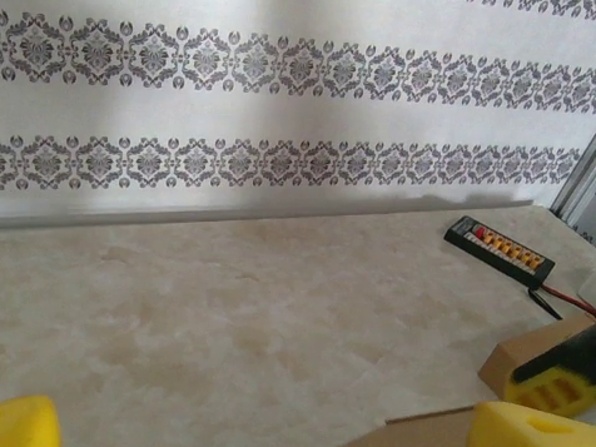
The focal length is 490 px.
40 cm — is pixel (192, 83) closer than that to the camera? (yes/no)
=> no
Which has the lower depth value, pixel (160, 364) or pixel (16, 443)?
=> pixel (16, 443)
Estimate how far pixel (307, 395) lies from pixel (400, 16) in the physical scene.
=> 46.1 cm
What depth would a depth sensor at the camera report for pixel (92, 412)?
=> 39.7 cm
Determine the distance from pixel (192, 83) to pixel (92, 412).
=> 37.3 cm
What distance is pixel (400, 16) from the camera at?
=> 62.4 cm
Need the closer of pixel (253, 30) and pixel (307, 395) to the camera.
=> pixel (307, 395)
